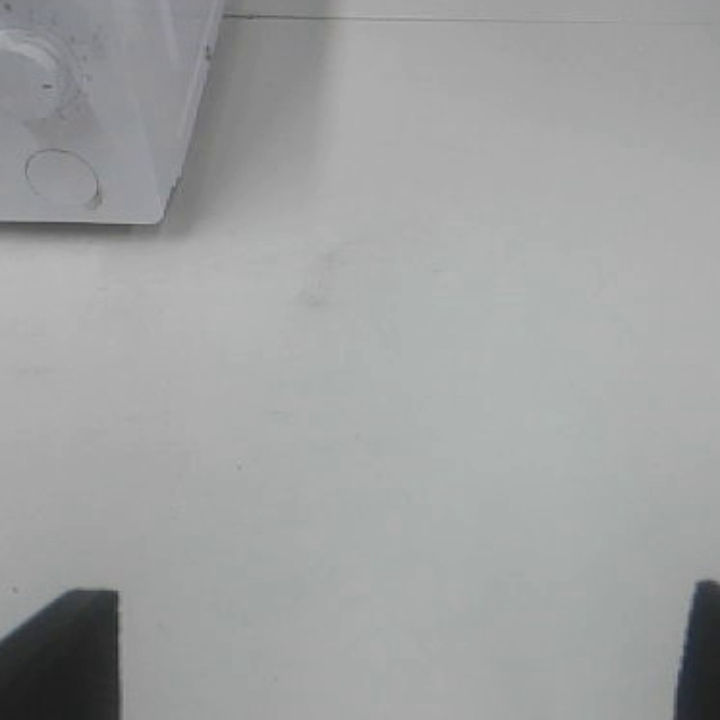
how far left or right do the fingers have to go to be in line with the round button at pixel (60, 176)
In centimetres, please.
Left 16.3 cm.

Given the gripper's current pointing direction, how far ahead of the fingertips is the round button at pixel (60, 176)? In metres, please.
0.401 m.

